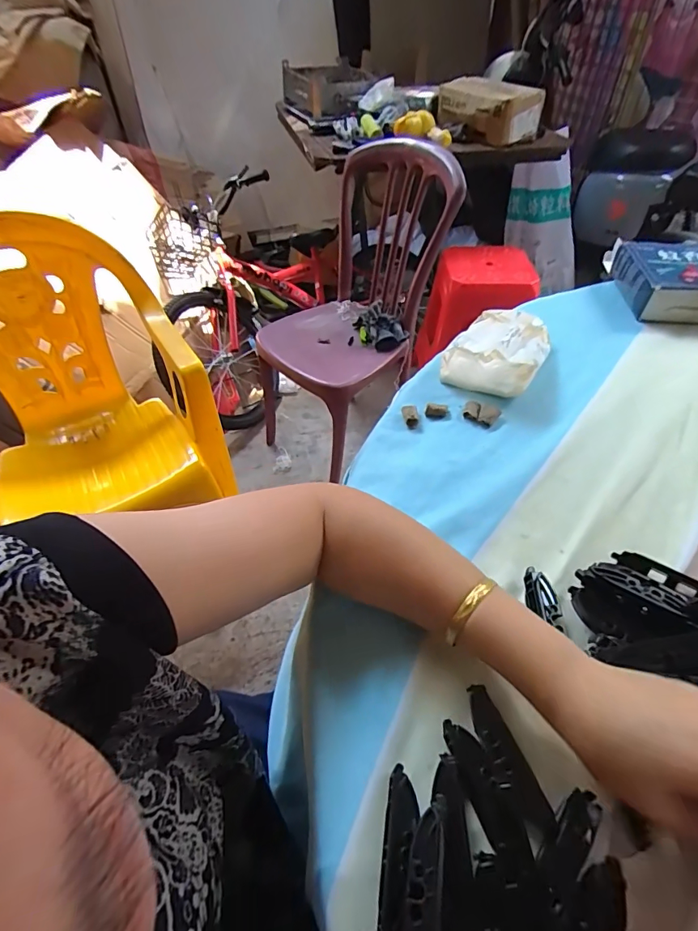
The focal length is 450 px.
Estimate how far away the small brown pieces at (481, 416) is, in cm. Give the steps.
Edges: (464, 406), (497, 420)
Physical size ~ 4.0 cm
Apparent size = sqrt((497 - 464)**2 + (420 - 406)**2) = 36 px
Depth = focal length * physical size / apparent size = 450 * 4.0 / 36 = 50.0 cm
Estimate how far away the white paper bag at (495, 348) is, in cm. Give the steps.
Edges: (442, 353), (549, 353)
Physical size ~ 12.9 cm
Apparent size = 549 - 442 = 107 px
Depth = focal length * physical size / apparent size = 450 * 12.9 / 107 = 54.3 cm
